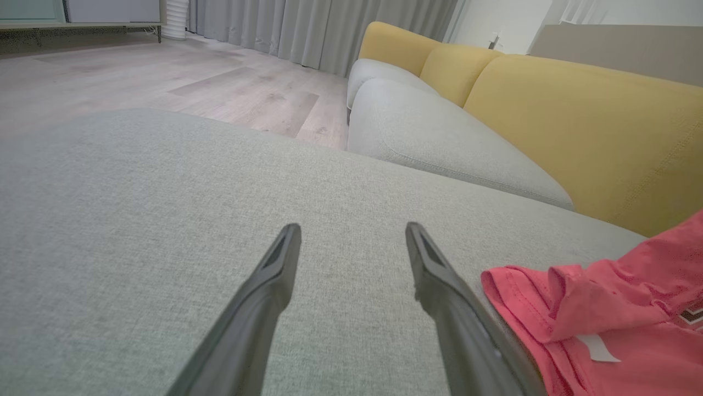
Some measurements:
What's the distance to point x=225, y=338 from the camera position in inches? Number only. 2.4
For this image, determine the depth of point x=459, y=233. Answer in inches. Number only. 10.9
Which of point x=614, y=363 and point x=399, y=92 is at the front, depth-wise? point x=614, y=363
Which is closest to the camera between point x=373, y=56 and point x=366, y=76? point x=366, y=76
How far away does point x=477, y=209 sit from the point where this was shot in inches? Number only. 13.4
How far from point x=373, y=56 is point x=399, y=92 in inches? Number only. 65.1
